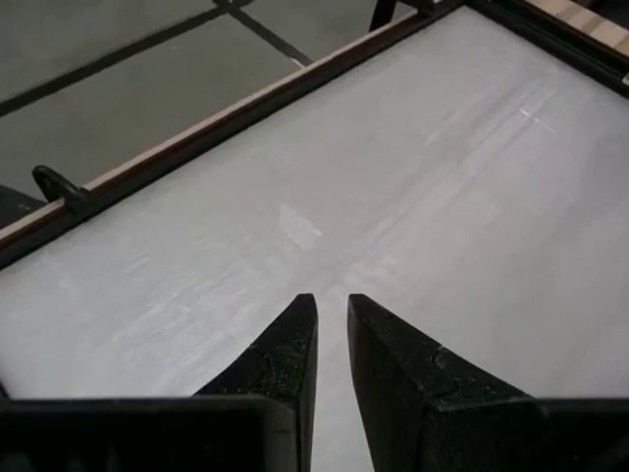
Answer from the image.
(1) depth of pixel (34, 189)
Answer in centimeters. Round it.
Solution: 149cm
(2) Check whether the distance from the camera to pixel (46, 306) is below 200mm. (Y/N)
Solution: N
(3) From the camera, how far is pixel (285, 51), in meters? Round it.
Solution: 2.15m
